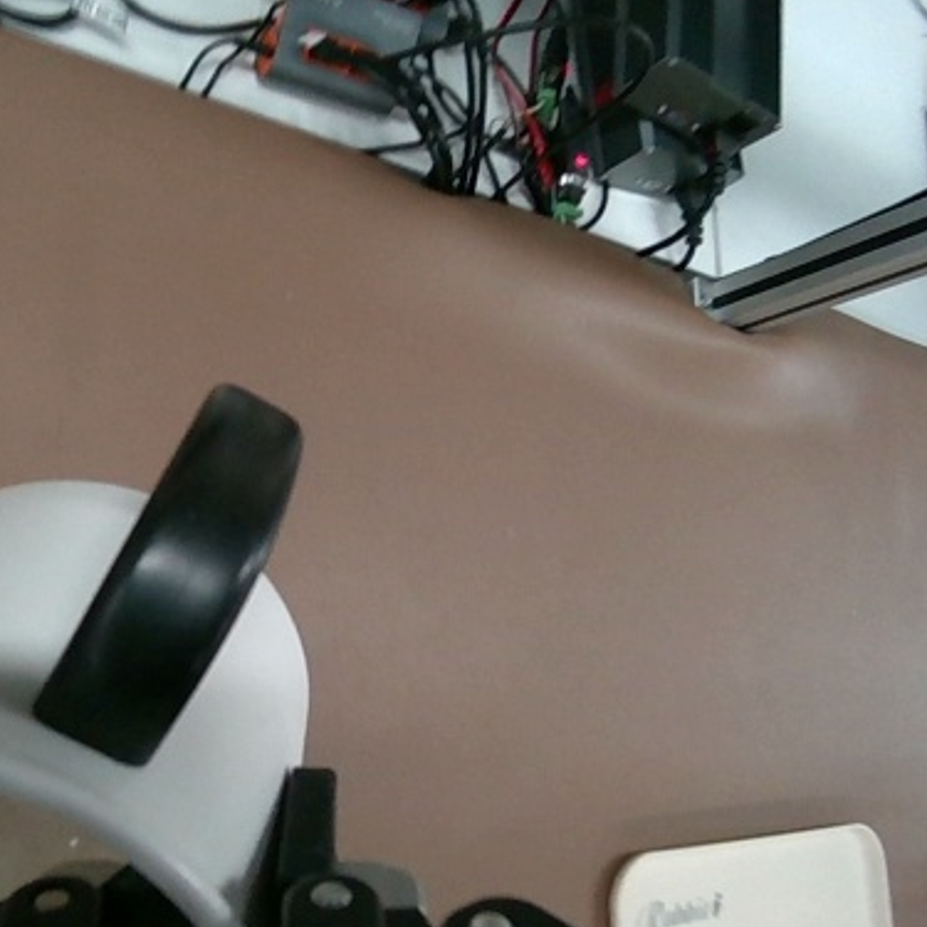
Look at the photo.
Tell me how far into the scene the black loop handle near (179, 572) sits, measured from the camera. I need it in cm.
10 cm.

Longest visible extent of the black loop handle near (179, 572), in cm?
4 cm.

